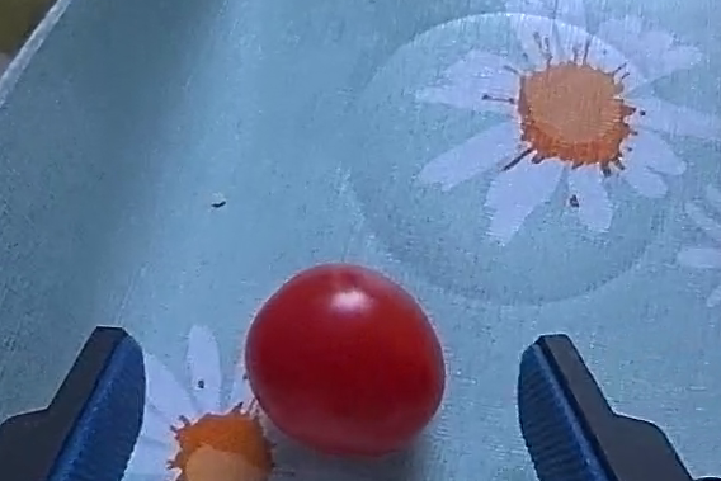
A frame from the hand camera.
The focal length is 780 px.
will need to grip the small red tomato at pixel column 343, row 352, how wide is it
About 3.3 centimetres
